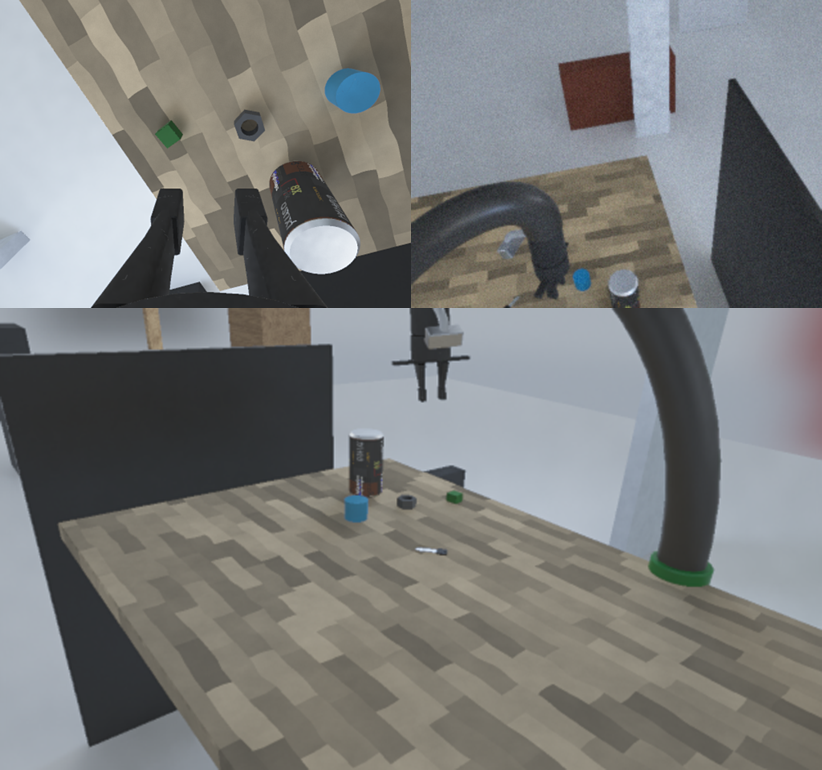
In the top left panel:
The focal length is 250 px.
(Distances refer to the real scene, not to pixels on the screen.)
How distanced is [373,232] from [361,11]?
28.8 cm

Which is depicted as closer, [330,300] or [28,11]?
[28,11]

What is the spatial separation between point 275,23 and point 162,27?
121mm

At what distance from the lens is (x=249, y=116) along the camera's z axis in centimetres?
28.7

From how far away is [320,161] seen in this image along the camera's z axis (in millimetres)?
319

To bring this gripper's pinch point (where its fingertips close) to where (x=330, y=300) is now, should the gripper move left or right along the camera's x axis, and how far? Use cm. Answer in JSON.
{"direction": "right", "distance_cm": 29.2}

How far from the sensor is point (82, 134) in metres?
1.113

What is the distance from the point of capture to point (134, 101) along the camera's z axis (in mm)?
312

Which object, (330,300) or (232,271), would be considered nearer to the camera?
(232,271)

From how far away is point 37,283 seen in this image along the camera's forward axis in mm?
1600

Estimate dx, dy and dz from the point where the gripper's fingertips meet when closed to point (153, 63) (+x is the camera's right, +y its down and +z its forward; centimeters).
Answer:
(-6.2, -13.0, 17.3)

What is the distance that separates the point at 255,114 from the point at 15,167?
1.373m

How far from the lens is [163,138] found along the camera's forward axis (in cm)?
30.9

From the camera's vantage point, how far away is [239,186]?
347 millimetres

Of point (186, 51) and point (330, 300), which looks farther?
point (330, 300)

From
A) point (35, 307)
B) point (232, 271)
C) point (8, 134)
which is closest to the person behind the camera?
point (232, 271)

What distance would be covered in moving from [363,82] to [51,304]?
217.0 centimetres

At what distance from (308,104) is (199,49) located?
0.139m

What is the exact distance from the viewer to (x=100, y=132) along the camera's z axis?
3.607 feet

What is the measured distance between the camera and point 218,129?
31.6cm

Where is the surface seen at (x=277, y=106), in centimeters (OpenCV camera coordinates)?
(8.6, -5.7, 29.6)

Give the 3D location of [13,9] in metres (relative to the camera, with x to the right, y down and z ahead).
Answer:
(-0.715, -0.536, 0.925)

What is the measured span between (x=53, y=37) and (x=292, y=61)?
0.276 m

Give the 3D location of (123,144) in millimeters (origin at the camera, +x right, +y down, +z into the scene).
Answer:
(-111, -13, 339)

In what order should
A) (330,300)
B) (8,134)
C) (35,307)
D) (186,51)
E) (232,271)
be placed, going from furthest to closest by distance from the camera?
(35,307), (8,134), (330,300), (232,271), (186,51)

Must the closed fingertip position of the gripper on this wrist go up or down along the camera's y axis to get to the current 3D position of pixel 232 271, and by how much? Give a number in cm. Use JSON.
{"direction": "down", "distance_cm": 17.3}

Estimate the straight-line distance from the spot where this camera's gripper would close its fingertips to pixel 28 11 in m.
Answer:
0.319
